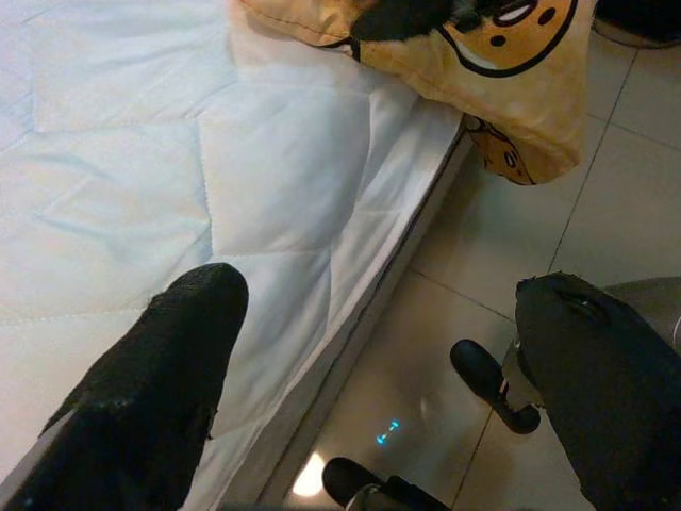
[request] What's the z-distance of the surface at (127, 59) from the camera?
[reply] About 26.4 centimetres.
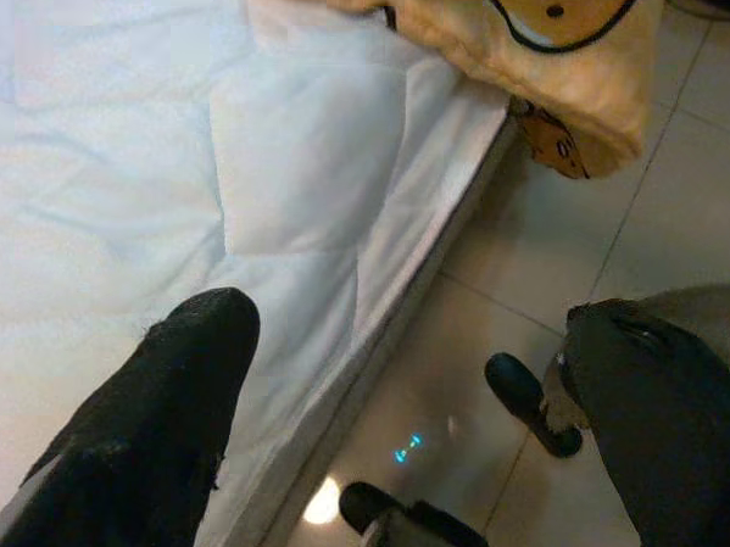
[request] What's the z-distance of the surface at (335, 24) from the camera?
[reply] About 26.8 centimetres.
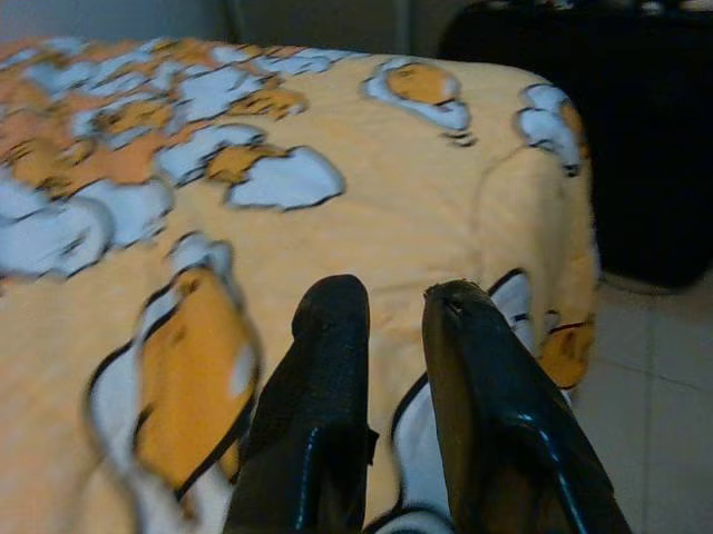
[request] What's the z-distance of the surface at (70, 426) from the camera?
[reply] About 27.4 centimetres.
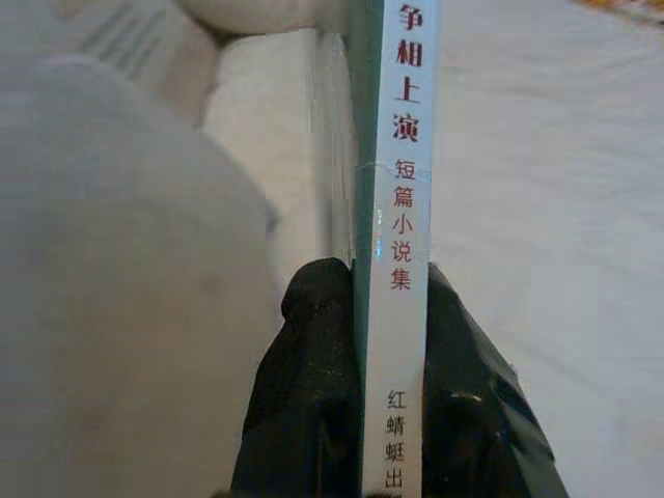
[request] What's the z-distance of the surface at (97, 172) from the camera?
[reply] About 20.1 centimetres.
